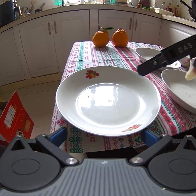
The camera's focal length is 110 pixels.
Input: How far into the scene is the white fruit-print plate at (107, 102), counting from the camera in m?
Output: 0.206m
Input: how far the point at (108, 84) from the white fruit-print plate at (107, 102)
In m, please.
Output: 0.057m
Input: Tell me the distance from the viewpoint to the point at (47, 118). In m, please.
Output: 0.906m
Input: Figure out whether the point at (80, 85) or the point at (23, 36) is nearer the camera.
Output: the point at (80, 85)
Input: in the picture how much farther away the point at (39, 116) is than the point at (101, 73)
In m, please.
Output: 0.663m
